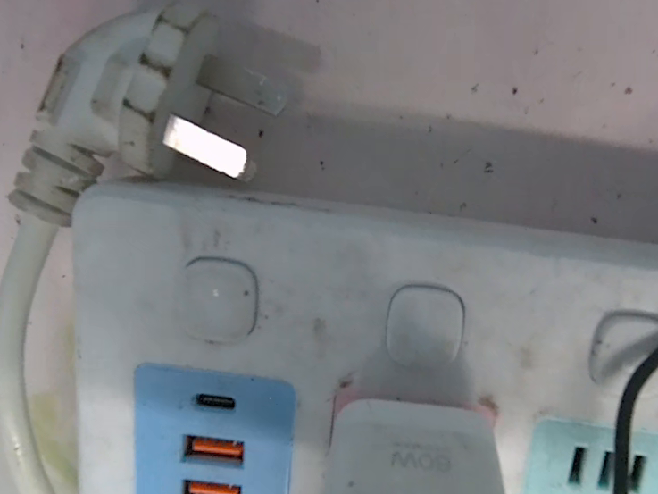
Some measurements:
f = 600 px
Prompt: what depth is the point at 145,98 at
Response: approx. 119 mm

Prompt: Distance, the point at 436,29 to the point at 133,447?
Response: approx. 109 mm

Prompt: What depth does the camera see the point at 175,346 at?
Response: approx. 126 mm

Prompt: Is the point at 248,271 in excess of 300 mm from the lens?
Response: nope

